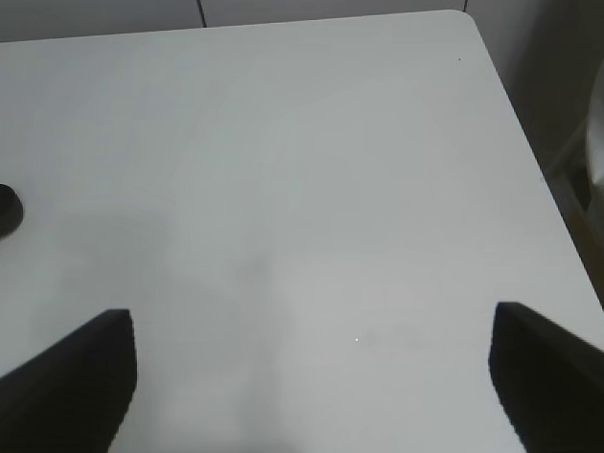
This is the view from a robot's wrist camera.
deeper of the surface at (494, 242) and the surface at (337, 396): the surface at (494, 242)
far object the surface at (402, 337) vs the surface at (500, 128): the surface at (500, 128)
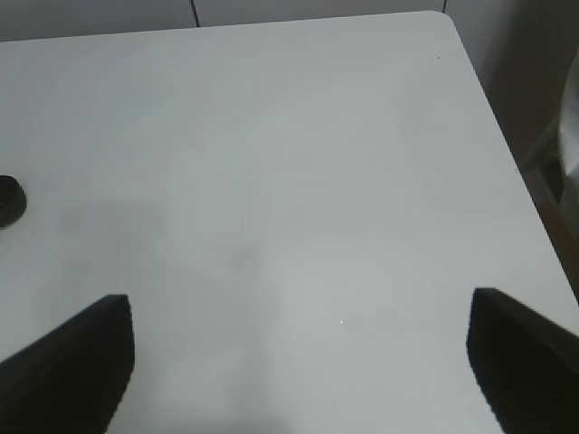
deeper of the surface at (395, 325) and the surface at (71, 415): the surface at (395, 325)
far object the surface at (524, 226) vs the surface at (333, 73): the surface at (333, 73)
